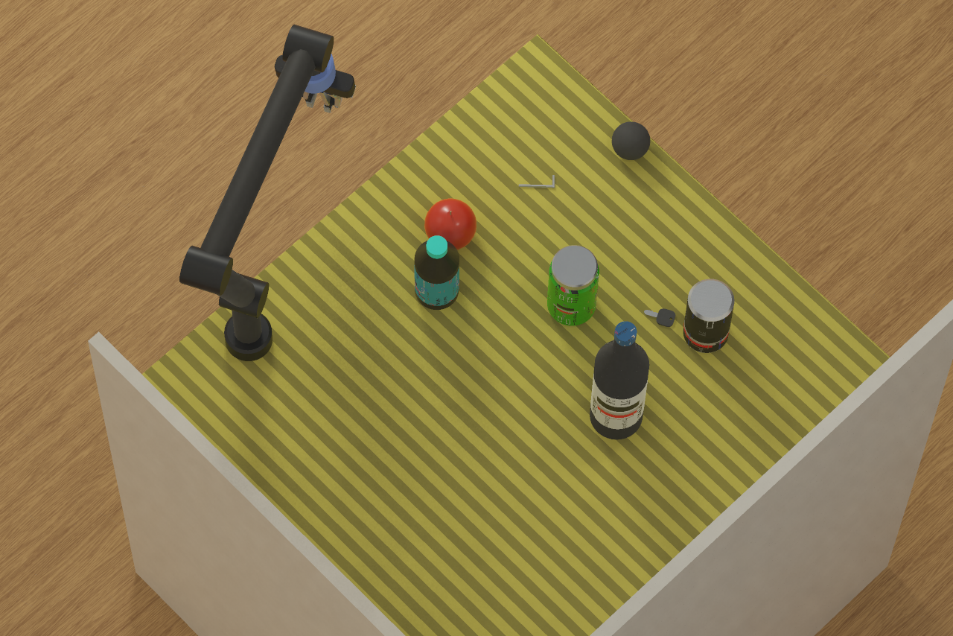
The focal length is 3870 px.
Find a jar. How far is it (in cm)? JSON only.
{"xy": [572, 285], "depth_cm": 546.2}
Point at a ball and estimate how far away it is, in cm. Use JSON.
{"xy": [630, 141], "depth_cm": 564.8}
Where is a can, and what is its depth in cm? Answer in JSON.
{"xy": [708, 316], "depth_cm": 546.3}
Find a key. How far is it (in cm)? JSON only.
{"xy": [663, 316], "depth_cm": 559.1}
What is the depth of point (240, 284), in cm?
526.3
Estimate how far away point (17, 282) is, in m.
6.394
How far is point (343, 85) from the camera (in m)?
5.404
